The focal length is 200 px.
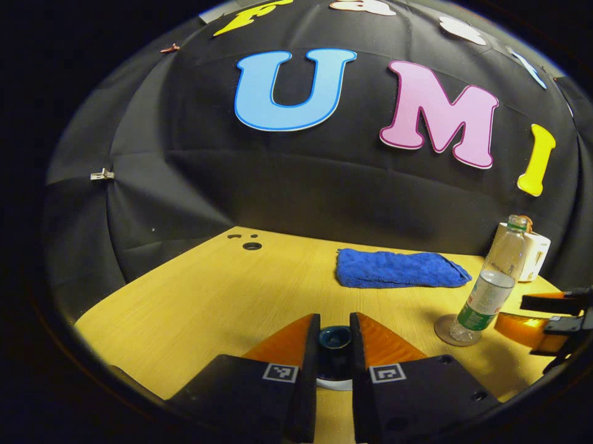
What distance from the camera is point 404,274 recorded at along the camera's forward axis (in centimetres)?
35.9

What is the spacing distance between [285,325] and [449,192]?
53.6 centimetres

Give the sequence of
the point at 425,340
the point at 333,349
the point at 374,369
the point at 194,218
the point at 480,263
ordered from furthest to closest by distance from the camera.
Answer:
the point at 194,218
the point at 480,263
the point at 425,340
the point at 333,349
the point at 374,369

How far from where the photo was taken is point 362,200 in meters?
0.502

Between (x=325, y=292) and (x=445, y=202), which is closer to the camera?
(x=325, y=292)

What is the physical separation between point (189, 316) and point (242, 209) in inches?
16.98

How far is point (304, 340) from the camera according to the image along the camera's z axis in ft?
0.328

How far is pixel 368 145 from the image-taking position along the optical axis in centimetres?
43.0

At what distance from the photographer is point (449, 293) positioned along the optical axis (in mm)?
297

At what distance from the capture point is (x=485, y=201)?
1.236 feet

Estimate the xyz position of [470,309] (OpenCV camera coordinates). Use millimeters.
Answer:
(224, 136, 157)

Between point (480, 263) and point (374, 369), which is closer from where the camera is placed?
point (374, 369)

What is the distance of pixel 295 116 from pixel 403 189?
1.173 ft

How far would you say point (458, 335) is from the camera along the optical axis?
0.534 feet

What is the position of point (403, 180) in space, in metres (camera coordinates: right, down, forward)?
(0.272, -0.126, 0.442)

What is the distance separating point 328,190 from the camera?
0.515 m

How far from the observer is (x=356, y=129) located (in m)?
0.419

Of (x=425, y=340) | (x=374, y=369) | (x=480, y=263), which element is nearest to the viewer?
(x=374, y=369)

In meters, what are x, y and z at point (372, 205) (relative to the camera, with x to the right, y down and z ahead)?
(0.205, -0.053, 0.500)

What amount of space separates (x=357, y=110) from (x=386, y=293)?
1.595ft

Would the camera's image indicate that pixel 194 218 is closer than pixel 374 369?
No

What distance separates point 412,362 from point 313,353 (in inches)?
2.05

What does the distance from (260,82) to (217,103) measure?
0.153m
